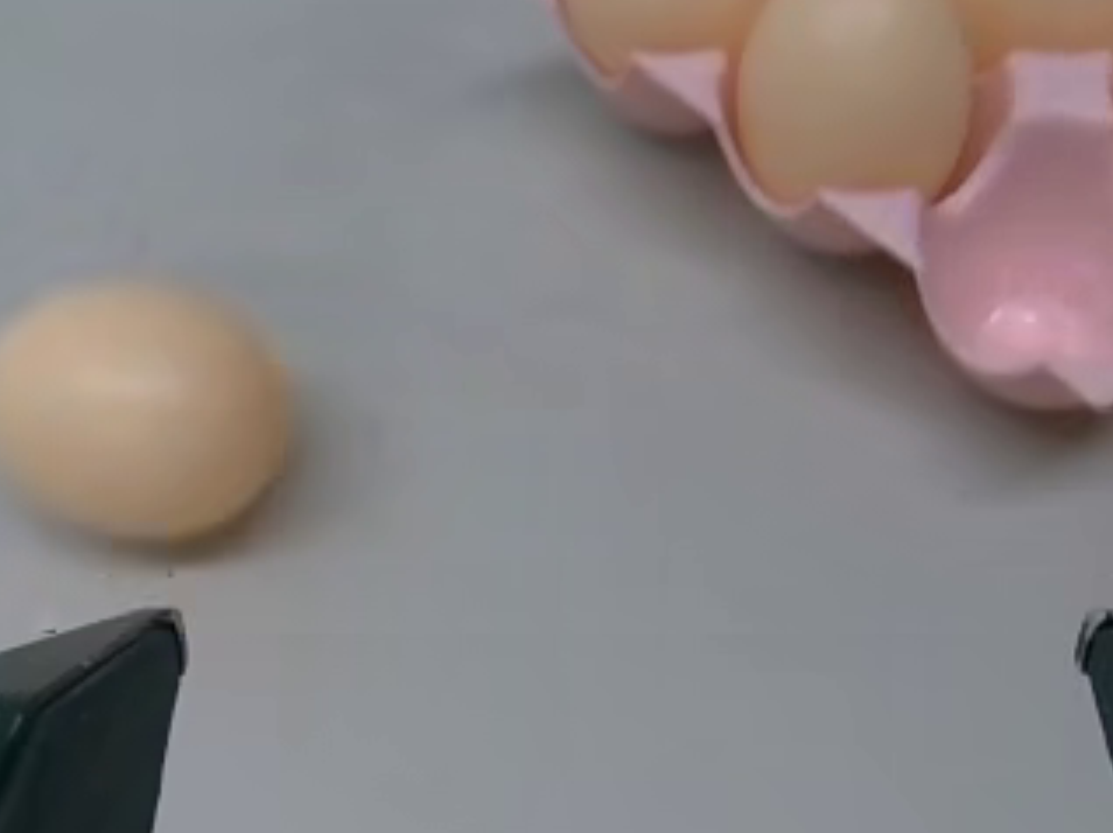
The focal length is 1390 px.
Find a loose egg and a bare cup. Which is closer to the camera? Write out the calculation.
Loose egg: pixel (134, 407), depth ≈ 19.3 cm
Bare cup: pixel (1062, 299), depth ≈ 23.0 cm
Comparison: 19.3 < 23.0
Closer to the camera: loose egg
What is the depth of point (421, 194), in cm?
25.8
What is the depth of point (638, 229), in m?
0.25
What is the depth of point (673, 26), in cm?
23.1
